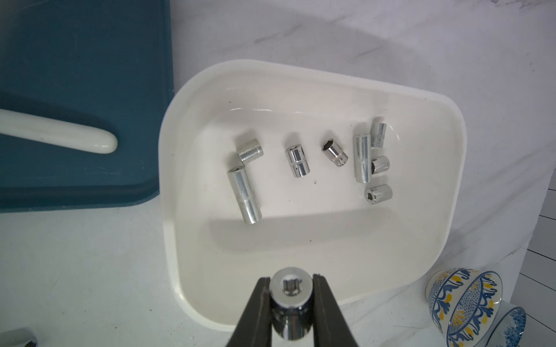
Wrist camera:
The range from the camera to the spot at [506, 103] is 0.284 metres.
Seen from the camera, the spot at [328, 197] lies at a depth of 0.211 metres.
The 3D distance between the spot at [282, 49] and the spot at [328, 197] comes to 0.140 metres.
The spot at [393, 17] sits 0.195 metres from the camera.
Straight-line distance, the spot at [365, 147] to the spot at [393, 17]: 0.124 metres.
